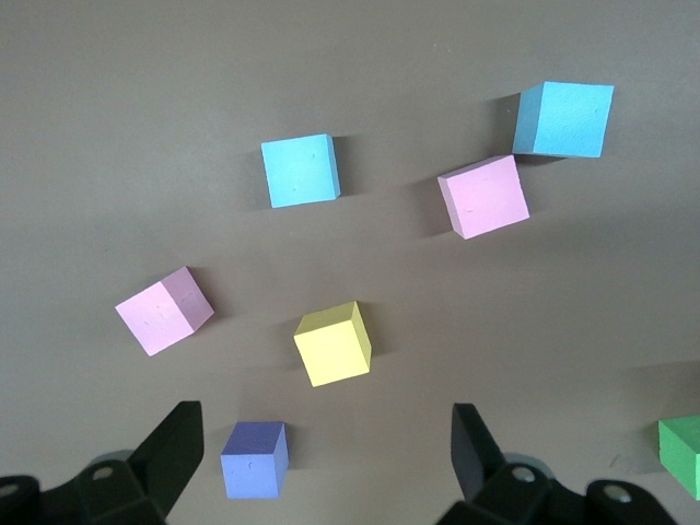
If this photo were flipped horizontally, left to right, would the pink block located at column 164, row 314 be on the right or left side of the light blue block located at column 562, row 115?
Right.
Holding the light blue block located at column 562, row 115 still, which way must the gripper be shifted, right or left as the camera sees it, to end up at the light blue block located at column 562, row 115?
Right.
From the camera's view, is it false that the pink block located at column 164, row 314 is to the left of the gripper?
No.
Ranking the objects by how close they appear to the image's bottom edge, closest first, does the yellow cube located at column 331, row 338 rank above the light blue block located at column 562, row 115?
Yes.
